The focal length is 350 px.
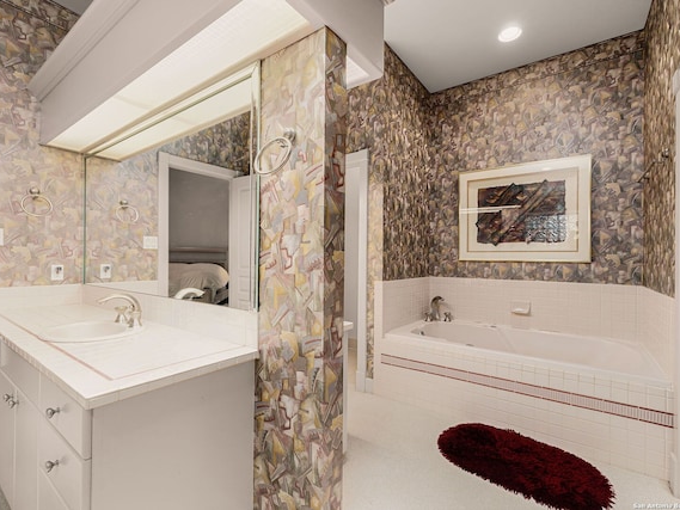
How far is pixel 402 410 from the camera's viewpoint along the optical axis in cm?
262

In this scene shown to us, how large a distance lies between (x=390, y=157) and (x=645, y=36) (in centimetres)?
205

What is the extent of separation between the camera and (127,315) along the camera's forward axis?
1.98 meters

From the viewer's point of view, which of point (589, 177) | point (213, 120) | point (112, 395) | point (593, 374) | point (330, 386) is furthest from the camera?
point (589, 177)

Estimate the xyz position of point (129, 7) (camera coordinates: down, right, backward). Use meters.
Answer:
(-1.07, -0.90, -1.53)

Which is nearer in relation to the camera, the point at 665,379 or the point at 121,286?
the point at 665,379

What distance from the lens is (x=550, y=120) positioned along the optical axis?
2.96 metres

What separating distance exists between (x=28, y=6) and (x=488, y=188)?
3.70 metres

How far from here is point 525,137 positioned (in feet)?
10.1

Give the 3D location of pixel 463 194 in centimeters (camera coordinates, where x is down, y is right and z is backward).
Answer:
(-60, 122, -339)

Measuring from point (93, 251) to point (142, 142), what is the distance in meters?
0.97

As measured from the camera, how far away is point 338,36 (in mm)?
1263

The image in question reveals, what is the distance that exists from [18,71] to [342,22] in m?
2.38

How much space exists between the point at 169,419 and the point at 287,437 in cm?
42

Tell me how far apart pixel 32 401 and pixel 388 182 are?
2.55 m

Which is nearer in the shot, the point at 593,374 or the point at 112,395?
the point at 112,395

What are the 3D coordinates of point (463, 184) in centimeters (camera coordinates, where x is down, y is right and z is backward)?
(-70, 122, -339)

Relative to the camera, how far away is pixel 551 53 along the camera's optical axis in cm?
289

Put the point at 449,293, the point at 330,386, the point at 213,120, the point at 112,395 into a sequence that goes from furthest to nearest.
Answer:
the point at 449,293 → the point at 213,120 → the point at 330,386 → the point at 112,395

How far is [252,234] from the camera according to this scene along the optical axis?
56.9 inches

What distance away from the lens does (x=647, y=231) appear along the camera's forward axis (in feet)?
8.00

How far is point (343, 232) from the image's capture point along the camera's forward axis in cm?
134

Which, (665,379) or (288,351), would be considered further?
(665,379)
